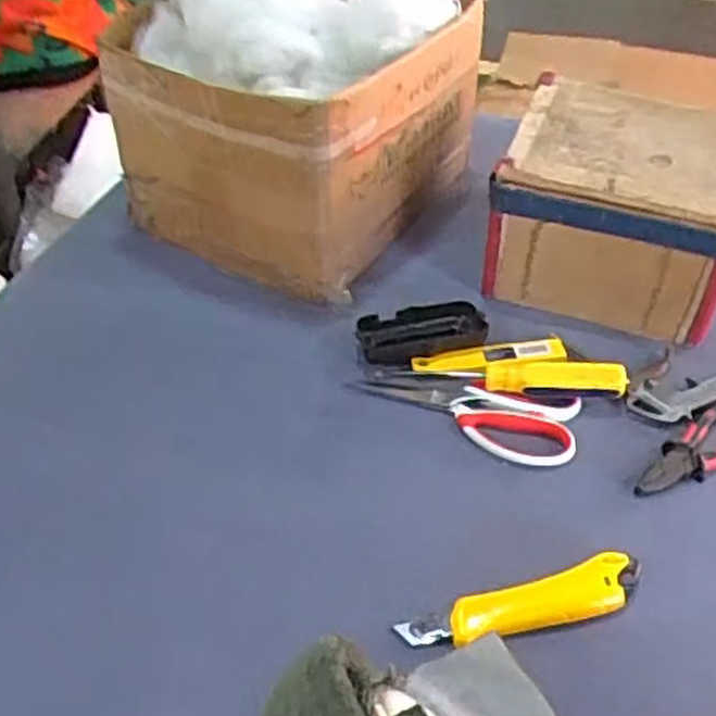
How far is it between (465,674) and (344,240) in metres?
0.488

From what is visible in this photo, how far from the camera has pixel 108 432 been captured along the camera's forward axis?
2.170 feet

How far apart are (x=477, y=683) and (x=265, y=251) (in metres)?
0.517

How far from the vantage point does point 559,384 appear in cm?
68.7

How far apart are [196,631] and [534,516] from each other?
24.6cm

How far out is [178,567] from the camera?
0.574 metres

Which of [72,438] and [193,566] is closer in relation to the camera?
[193,566]

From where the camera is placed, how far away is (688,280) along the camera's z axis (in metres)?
0.712

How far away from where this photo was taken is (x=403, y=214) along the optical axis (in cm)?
83.9

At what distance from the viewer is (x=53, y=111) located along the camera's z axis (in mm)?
1737

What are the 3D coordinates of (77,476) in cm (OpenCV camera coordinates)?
(-20.1, 8.5, 63.2)

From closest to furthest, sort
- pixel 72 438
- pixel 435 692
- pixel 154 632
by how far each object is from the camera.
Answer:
pixel 435 692 < pixel 154 632 < pixel 72 438

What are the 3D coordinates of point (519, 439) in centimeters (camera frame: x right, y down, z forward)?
(12.8, 6.4, 66.8)

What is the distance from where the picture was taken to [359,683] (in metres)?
0.342

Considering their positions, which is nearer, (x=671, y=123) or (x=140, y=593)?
(x=140, y=593)

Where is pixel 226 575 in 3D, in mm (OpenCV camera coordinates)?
(-86, 143, 570)

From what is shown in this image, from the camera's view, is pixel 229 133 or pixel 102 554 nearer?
pixel 102 554

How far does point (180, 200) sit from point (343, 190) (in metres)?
0.174

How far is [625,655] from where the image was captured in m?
0.541

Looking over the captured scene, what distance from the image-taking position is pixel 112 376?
707 mm

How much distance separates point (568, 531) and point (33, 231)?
1409 mm

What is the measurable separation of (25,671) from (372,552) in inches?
8.87

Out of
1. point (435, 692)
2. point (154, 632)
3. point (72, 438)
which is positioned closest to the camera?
point (435, 692)
